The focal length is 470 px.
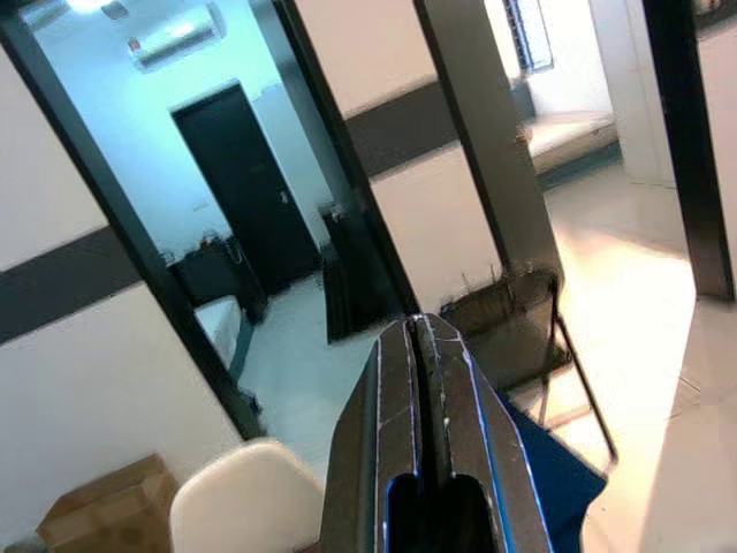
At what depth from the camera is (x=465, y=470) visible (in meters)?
0.066

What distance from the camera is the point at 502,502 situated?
2.50 inches

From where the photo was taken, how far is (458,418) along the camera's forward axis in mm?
73

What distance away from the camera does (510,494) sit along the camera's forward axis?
6.5 centimetres

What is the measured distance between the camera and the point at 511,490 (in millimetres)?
66

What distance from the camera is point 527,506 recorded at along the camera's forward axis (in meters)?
0.064

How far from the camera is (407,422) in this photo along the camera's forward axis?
0.074 metres

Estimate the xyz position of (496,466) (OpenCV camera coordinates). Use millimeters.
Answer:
(18, 28, 68)

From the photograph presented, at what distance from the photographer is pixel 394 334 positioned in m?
0.094

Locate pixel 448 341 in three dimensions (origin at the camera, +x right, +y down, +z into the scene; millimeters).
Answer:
(14, 13, 89)

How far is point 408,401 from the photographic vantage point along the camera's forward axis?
3.06 inches

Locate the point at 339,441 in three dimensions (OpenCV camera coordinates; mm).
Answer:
(-6, 27, 77)
